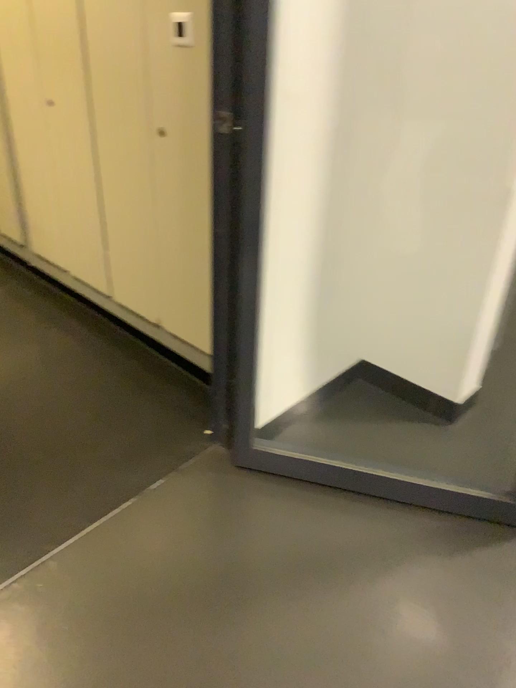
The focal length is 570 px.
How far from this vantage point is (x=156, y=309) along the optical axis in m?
2.31

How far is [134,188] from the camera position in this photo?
2.11 m

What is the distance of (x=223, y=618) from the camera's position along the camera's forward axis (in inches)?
58.1

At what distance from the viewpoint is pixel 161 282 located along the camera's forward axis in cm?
221

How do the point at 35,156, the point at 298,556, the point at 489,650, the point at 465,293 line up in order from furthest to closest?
the point at 35,156
the point at 465,293
the point at 298,556
the point at 489,650

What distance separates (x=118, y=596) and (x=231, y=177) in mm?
1155

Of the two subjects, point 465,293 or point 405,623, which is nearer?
point 405,623

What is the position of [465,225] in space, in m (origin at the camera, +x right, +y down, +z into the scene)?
(0.69, -0.37, 1.90)

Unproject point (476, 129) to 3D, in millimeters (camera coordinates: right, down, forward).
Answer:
(676, -641, 1762)

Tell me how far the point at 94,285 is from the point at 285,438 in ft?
3.87

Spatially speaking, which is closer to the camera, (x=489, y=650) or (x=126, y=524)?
(x=489, y=650)

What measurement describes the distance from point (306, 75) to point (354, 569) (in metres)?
1.40

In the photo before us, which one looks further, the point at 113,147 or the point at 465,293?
the point at 113,147

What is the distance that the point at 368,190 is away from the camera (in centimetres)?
207

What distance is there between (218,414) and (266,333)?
33 cm

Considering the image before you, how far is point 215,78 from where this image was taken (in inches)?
56.5

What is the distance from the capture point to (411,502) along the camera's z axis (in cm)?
182

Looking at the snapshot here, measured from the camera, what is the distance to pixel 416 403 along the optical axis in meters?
2.32

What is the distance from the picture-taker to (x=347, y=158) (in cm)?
193

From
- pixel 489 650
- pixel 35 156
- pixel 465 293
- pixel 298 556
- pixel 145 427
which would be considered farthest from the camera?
pixel 35 156

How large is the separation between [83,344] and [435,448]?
62.1 inches

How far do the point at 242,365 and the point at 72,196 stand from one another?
4.01ft

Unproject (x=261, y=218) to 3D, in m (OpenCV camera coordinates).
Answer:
(0.01, -0.35, 1.67)
